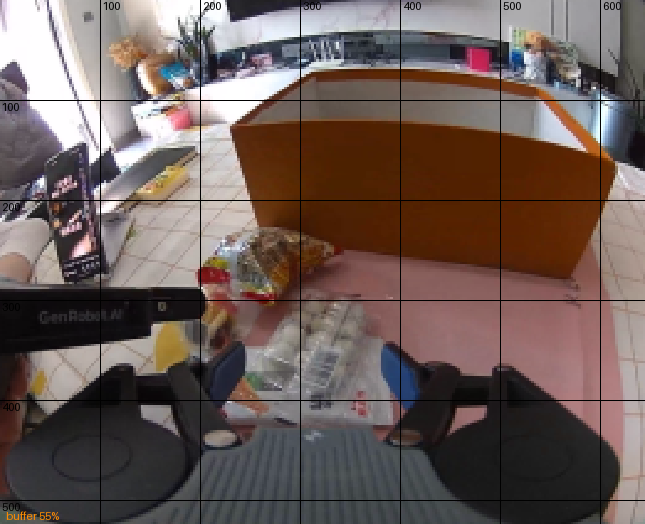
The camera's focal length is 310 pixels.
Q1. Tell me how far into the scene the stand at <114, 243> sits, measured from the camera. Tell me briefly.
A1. About 32.8 centimeters.

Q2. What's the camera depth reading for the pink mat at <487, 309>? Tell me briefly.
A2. 20.7 centimeters or so.

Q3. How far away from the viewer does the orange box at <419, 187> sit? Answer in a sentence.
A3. The camera is 20.7 centimeters from the orange box at <419, 187>.

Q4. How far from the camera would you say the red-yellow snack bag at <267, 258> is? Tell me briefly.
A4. Roughly 21.1 centimeters from the viewpoint.

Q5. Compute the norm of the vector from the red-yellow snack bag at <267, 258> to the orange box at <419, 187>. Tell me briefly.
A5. About 11.6 centimeters, straight-line.

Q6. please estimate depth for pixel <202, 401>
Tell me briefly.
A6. 6.8 centimeters.

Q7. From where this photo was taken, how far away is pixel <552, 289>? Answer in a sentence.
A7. The camera is 20.7 centimeters from pixel <552, 289>.

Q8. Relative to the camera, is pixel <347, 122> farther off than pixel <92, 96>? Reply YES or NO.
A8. NO

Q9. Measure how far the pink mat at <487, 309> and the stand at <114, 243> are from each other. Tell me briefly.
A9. Looks like 40.1 centimeters.

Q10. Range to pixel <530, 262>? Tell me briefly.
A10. Estimated at 21.5 centimeters.

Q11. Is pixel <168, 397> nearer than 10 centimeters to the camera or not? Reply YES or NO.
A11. YES

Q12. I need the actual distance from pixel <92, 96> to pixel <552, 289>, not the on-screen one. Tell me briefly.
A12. Estimated: 285.5 centimeters.

